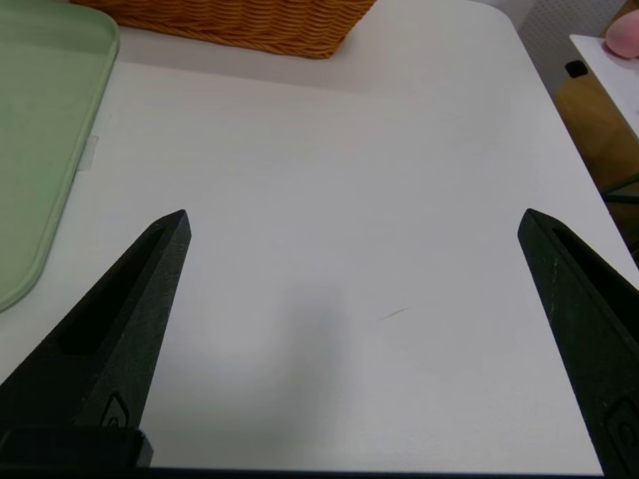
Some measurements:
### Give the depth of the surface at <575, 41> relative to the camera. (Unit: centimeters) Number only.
109.2

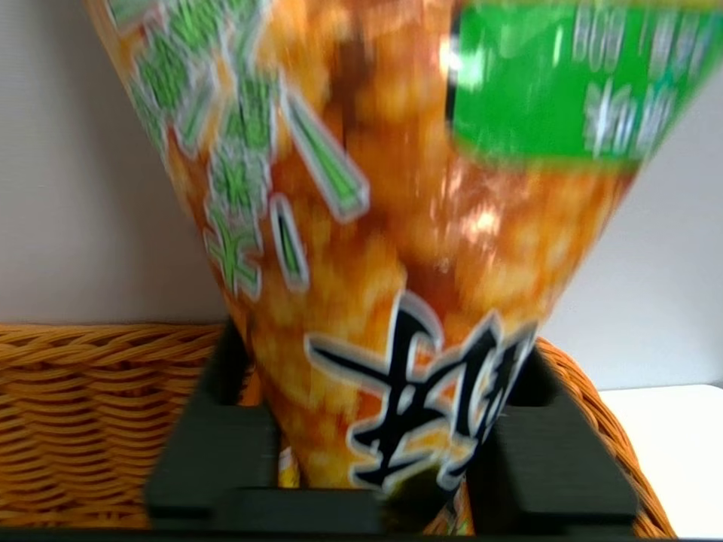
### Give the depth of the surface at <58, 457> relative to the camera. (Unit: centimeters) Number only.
18.1

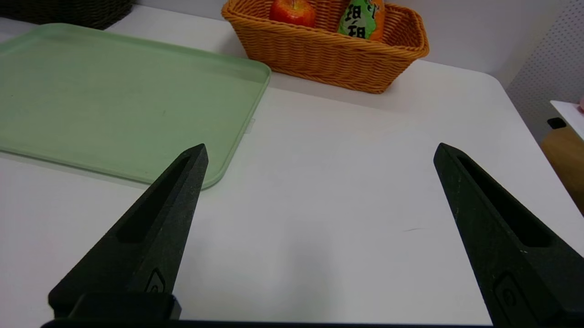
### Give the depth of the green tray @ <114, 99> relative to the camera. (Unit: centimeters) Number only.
36.9

